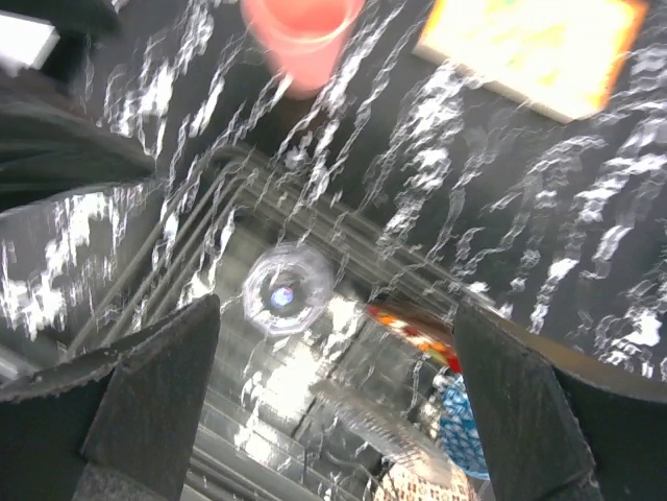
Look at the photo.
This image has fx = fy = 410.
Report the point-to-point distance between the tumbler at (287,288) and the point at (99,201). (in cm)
Roughly 25.3 centimetres.
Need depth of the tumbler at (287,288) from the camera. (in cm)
Roughly 33.9 centimetres.
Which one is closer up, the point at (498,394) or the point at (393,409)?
The point at (498,394).
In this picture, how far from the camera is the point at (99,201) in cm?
Roughly 43.9 centimetres.
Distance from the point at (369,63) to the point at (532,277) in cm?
Roughly 30.4 centimetres.
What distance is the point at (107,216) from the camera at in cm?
Roughly 43.9 centimetres.
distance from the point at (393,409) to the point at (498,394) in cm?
Roughly 37.2 centimetres.
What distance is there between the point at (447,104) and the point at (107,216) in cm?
Roughly 39.6 centimetres.
